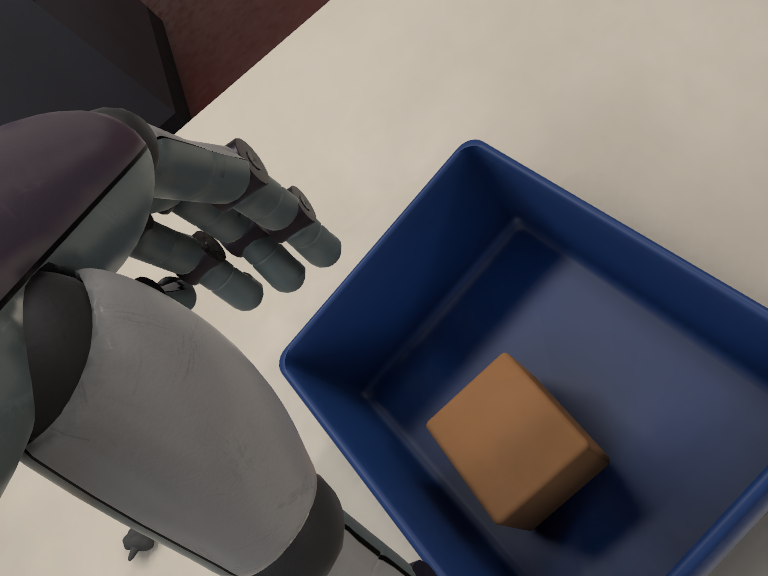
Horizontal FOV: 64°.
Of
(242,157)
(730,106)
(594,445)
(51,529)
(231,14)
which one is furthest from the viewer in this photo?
(231,14)

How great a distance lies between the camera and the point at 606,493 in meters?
0.297

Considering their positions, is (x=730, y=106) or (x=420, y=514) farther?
(x=730, y=106)

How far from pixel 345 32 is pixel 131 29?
5.969 ft

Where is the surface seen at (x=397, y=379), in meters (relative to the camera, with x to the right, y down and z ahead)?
(0.008, 0.057, 0.379)

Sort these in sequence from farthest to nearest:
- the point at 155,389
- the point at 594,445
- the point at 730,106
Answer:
the point at 730,106, the point at 594,445, the point at 155,389

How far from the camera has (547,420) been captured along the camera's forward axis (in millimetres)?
274

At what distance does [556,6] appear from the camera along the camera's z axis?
43.4 cm

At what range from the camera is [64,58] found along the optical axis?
5.558 ft

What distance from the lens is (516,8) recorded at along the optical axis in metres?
0.453

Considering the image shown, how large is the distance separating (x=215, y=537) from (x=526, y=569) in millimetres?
253

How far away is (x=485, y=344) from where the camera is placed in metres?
0.358

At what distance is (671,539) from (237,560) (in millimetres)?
247

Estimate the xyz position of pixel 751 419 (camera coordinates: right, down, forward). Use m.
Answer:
(0.167, 0.060, 0.279)

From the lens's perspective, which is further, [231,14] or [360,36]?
[231,14]

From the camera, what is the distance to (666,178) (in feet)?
1.137

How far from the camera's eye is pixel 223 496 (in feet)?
0.289

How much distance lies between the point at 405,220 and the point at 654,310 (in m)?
0.137

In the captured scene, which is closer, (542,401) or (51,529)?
(542,401)

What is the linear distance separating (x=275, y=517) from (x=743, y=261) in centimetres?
29.6

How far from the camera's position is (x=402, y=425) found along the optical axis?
0.365 m

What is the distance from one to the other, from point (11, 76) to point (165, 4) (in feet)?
3.116

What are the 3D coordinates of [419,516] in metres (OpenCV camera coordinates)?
(0.016, 0.103, 0.275)
